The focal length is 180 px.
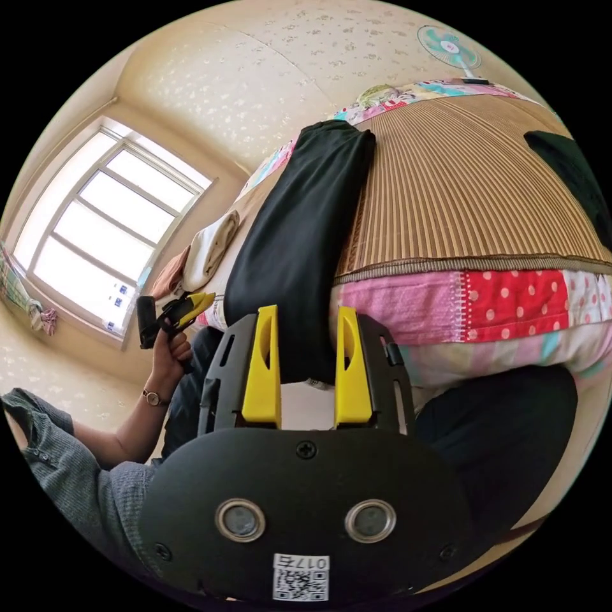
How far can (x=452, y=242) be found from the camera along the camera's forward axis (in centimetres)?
11.9

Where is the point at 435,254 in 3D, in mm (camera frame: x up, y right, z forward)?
(50, 113, 127)

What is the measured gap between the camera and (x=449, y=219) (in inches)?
5.02

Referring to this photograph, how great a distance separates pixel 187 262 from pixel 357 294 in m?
0.819

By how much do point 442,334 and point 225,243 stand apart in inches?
28.32

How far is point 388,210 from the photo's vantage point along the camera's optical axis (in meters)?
0.184

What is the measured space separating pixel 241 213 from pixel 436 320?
0.899m

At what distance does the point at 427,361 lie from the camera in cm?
14.3

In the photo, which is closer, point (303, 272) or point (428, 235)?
point (428, 235)

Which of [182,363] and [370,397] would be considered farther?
[182,363]

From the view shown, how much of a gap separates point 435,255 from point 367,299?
0.075 metres

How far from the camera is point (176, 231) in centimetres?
126.8

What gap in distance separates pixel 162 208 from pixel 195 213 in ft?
1.278

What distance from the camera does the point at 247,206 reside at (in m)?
0.748

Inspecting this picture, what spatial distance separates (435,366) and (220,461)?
185mm

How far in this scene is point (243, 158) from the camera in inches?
54.32

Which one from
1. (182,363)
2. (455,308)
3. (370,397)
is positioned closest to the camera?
(370,397)

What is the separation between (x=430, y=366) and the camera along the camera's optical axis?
0.144 metres

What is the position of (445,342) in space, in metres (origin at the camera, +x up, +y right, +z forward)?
(-0.026, 0.120, 0.123)

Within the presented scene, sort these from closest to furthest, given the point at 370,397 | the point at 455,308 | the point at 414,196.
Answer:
the point at 370,397 < the point at 455,308 < the point at 414,196

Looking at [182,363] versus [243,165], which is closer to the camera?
[182,363]

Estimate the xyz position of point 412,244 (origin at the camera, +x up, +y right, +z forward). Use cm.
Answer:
(6.4, 10.2, 14.5)

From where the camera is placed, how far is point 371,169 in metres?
0.254
